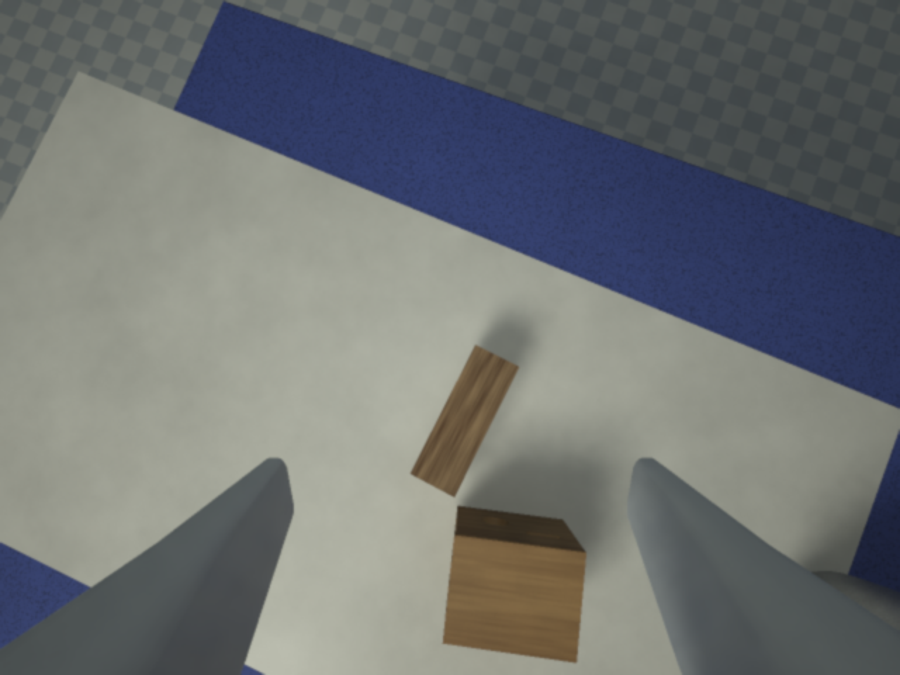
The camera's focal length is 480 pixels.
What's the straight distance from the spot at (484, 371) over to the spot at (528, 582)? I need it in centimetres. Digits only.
13
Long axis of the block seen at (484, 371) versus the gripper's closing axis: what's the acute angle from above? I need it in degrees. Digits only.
63
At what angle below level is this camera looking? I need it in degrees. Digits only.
84
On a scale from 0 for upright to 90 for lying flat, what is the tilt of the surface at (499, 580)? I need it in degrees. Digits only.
90
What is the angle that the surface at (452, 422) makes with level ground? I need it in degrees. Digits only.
0
